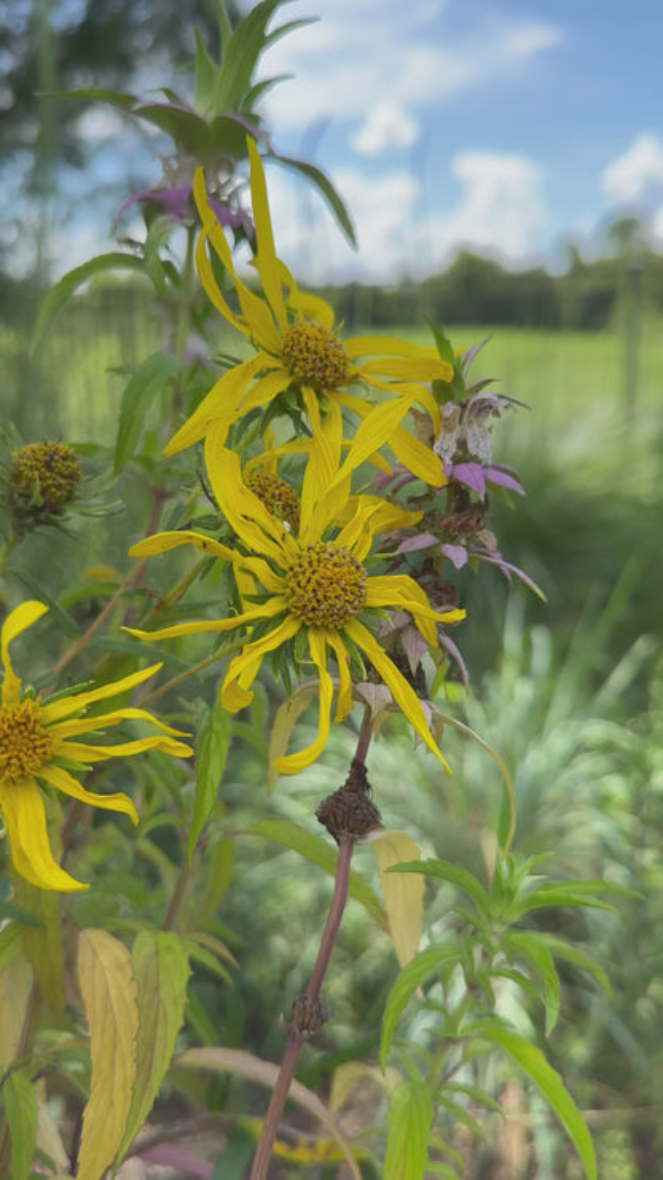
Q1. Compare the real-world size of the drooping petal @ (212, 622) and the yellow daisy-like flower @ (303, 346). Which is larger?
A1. yellow daisy-like flower

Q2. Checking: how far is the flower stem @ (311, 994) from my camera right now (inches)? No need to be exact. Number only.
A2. 13

